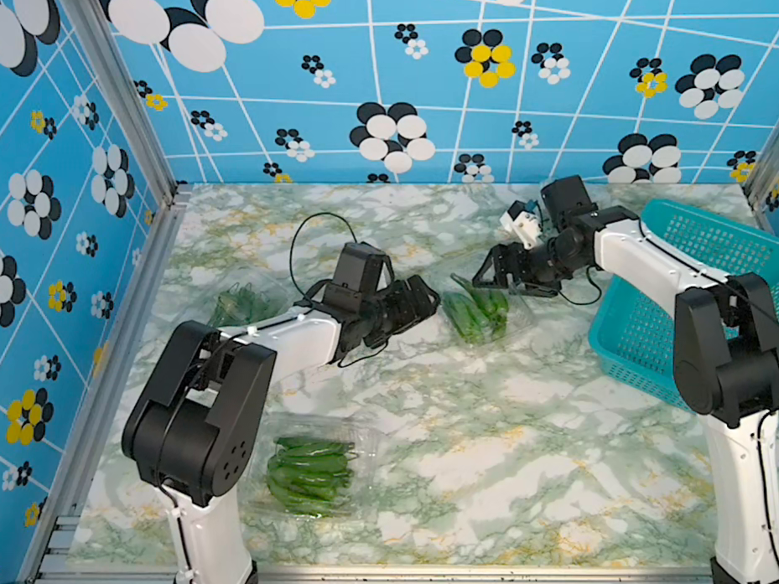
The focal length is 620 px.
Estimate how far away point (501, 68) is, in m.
1.062
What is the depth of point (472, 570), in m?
0.810
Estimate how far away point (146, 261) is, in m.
1.178
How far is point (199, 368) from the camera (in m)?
0.561
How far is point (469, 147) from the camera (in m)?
1.209
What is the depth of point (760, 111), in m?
1.127
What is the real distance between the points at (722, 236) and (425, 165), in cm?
55.1
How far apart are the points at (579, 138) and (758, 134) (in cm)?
33.7
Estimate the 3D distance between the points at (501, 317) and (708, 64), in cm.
56.1
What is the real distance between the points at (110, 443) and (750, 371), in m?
0.856
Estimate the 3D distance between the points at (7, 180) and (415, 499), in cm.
69.5
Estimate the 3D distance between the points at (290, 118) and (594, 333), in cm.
66.1
